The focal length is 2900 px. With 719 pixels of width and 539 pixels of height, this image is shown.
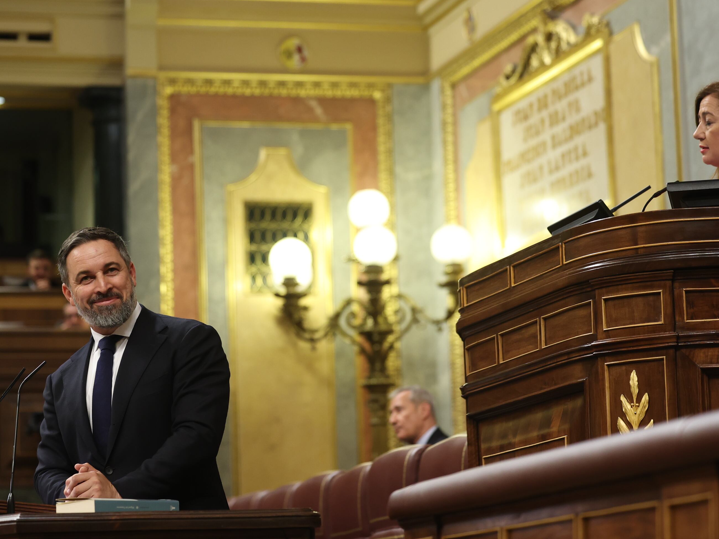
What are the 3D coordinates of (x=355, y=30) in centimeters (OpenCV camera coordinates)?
(-3, -161, 1951)

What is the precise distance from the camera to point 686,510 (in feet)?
12.4

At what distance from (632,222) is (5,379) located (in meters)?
10.6

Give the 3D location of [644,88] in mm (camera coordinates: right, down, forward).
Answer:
(1386, -878, 14091)

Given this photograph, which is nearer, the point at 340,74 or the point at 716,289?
the point at 716,289

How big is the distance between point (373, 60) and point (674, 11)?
5.99 metres

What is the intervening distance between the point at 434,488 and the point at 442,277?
1402 centimetres

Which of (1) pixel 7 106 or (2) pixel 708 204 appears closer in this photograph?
(2) pixel 708 204

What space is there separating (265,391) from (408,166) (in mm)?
1935

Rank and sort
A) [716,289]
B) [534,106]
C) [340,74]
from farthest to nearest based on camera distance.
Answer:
[340,74]
[534,106]
[716,289]

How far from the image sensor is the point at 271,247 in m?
18.6

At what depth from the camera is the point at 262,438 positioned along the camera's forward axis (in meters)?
18.5

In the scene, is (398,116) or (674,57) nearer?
(674,57)

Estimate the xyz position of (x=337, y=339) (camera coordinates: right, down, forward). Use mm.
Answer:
(-147, 455, 18943)

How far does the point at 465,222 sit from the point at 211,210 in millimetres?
1689

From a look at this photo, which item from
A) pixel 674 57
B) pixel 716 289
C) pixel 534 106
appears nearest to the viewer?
pixel 716 289

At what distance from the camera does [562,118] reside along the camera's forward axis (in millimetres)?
15622

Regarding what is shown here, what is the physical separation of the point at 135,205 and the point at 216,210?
0.55m

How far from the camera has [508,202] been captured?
55.9ft

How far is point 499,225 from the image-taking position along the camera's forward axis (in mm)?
17189

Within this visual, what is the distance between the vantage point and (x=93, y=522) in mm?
5805

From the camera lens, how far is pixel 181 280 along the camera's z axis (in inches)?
730

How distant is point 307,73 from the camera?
1933 cm
